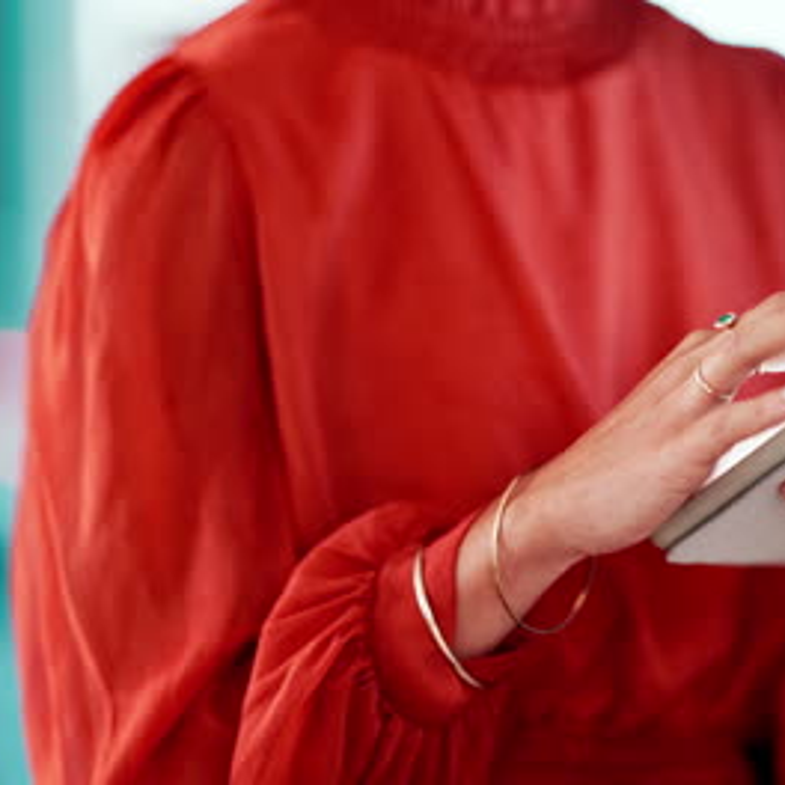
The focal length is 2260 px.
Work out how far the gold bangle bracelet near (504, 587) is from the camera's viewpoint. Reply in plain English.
I'd estimate 94.0 centimetres.
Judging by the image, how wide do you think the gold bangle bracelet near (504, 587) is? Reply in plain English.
Just about 5.5 centimetres.
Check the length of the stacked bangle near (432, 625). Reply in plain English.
6.1 centimetres end to end.
